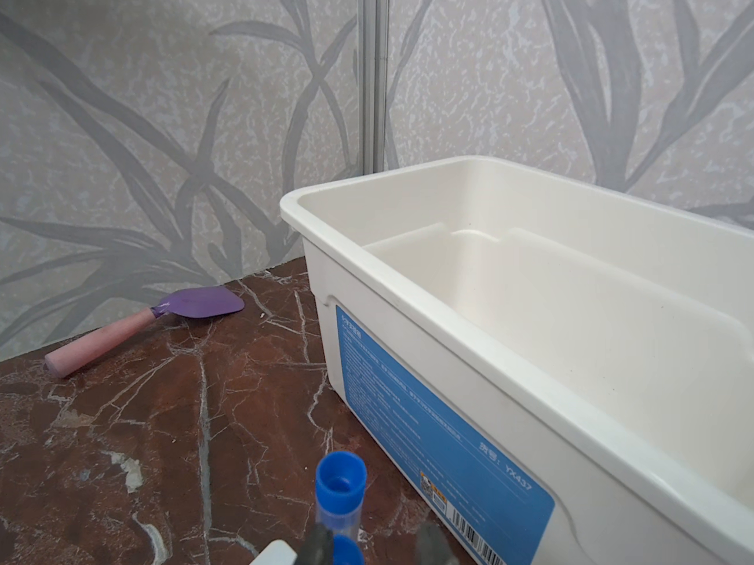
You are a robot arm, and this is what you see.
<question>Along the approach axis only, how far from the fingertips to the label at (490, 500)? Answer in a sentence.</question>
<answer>The forward distance from the fingertips along the approach axis to the label at (490, 500) is 8.3 centimetres.</answer>
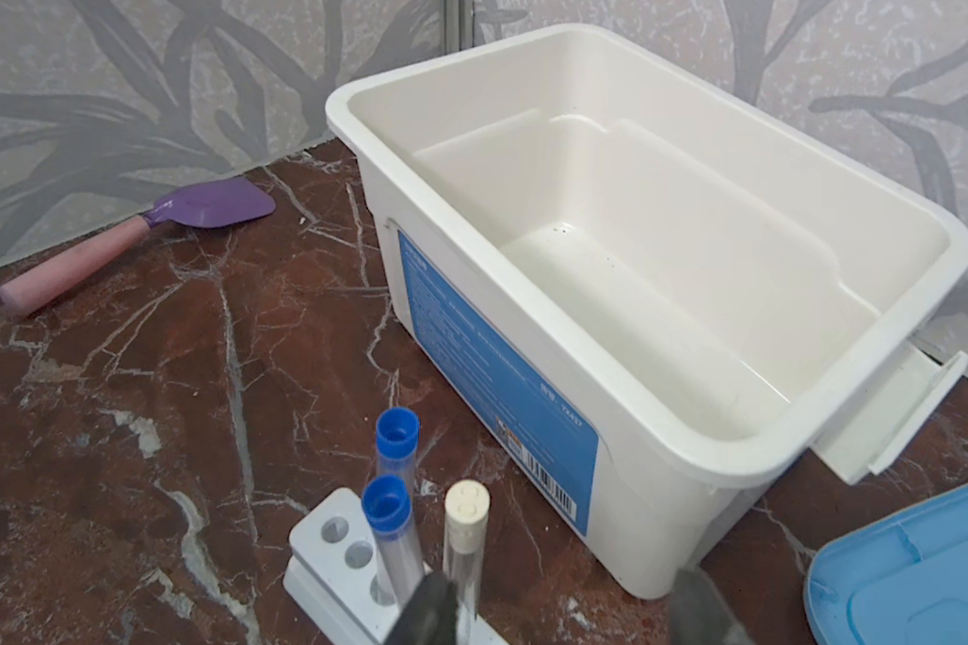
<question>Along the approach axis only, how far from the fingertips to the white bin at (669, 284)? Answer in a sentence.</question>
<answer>The forward distance from the fingertips along the approach axis to the white bin at (669, 284) is 38.3 centimetres.</answer>
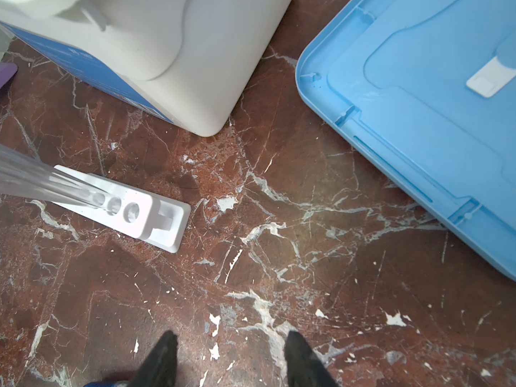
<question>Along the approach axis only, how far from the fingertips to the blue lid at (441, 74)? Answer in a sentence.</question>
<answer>The forward distance from the fingertips along the approach axis to the blue lid at (441, 74) is 14.9 centimetres.</answer>
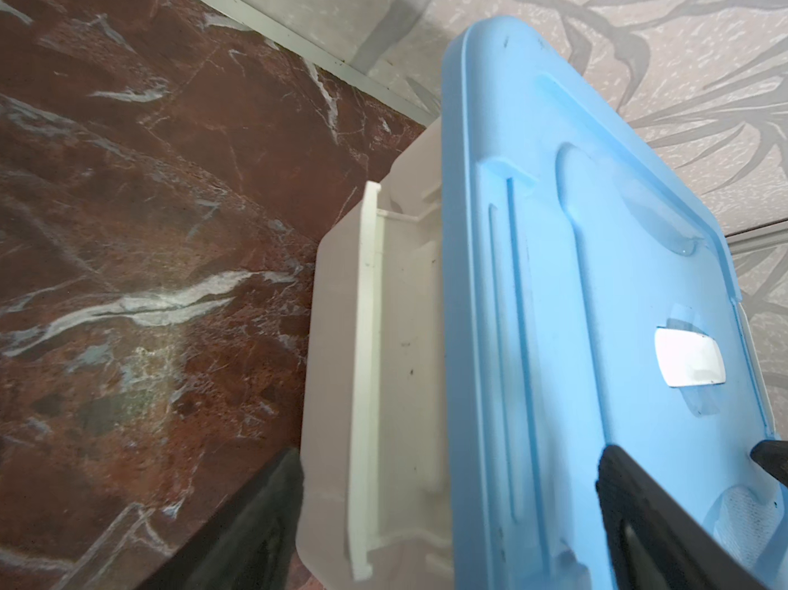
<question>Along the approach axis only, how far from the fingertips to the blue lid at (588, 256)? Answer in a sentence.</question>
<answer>The forward distance from the fingertips along the approach axis to the blue lid at (588, 256) is 6.5 centimetres.</answer>
